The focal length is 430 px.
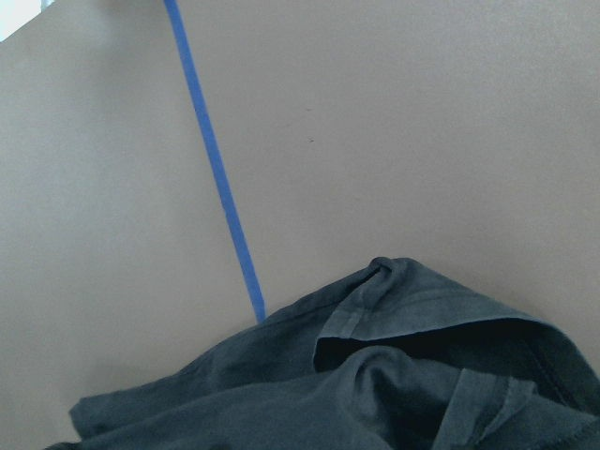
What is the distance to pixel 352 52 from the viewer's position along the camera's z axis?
0.280 m

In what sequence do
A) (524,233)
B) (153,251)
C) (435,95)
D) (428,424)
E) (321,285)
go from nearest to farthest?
(428,424) → (524,233) → (435,95) → (321,285) → (153,251)

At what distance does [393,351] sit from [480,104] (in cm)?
14.8

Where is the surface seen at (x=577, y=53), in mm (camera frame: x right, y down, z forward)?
(148, -91, 232)

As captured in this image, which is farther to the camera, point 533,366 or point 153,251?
point 153,251

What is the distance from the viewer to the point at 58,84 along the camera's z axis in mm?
380

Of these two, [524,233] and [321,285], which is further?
[321,285]

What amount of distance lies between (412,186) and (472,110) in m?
0.055

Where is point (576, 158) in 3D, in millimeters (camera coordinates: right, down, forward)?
(146, -34, 230)

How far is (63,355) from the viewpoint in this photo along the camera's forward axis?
369mm

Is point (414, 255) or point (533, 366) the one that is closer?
point (533, 366)

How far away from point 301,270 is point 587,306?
0.531ft

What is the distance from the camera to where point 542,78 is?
0.238 meters

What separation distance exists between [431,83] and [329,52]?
0.233 feet

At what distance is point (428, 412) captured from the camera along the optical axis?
20.8cm

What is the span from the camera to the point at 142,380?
1.101 feet

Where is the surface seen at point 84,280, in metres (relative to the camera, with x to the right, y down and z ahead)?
(-0.181, 0.048, 0.362)

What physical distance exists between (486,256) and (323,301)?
0.328 ft

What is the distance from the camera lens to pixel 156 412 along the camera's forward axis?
304 millimetres

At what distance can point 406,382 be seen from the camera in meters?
0.206

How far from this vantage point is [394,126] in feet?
0.878

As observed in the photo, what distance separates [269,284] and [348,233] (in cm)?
6.6

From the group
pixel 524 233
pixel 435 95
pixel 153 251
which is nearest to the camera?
pixel 524 233
